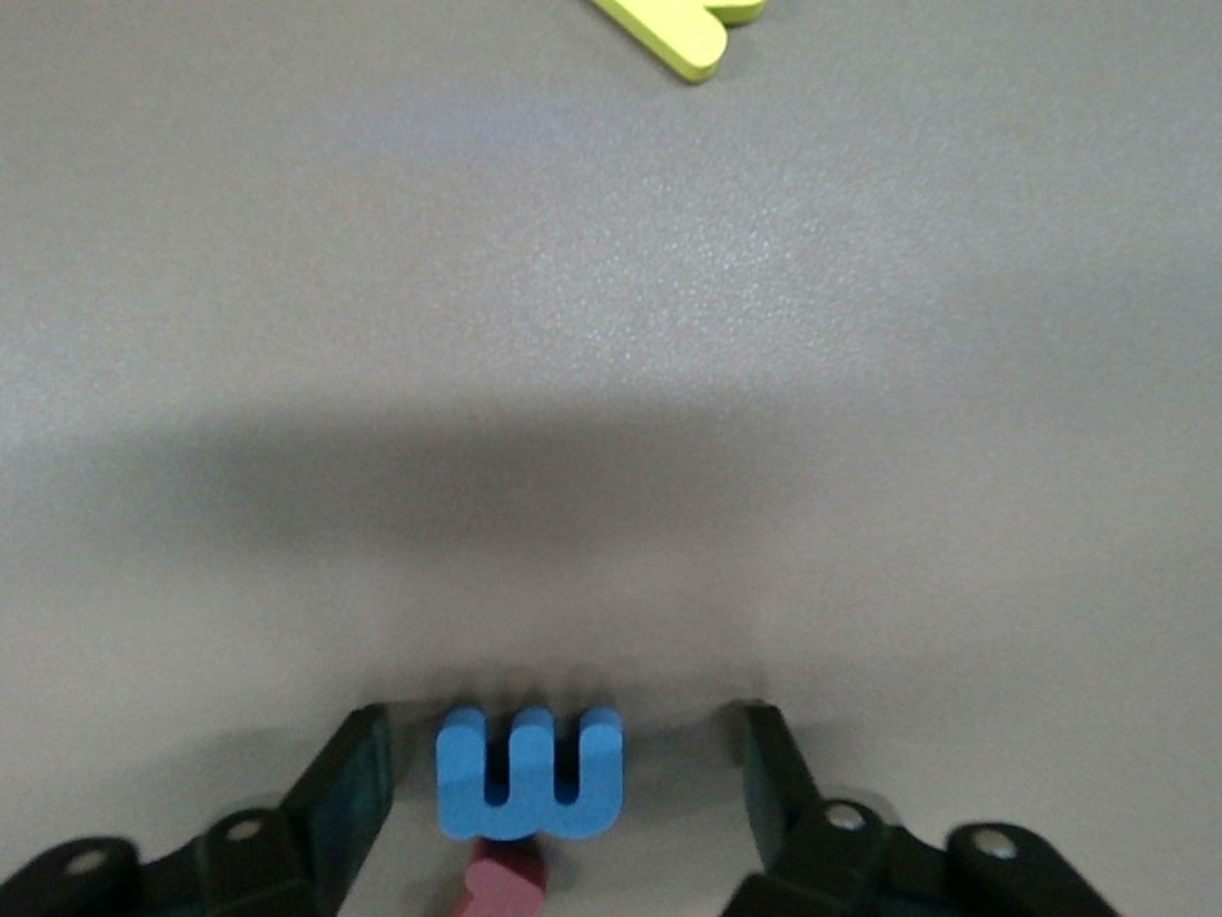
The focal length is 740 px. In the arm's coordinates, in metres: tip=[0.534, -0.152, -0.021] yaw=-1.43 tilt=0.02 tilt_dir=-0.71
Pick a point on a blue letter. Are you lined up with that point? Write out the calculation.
Blue letter: pixel (531, 772)
Spot straight below the gripper: (566, 730)
Error right in the picture: about -0.006 m
Error up in the picture: about 0.003 m
Picture right, in the arm's axes = (cos(yaw), sin(yaw)) = (cos(-1.43), sin(-1.43)) = (0.140, -0.990)
Picture up, in the arm's axes = (-sin(yaw), cos(yaw)) = (0.990, 0.140)
Move = error right * picture right + error up * picture up = -0.006 * (0.140, -0.990) + 0.003 * (0.990, 0.140) = (0.002, 0.006) m
Goal = tip + move = (0.534, -0.152) + (0.002, 0.006) = (0.536, -0.146) m
Length of the move = sqrt(0.002^2 + 0.006^2) = 0.006 m
Lined up (within 0.02 m)? 0.006 < 0.02, so yes
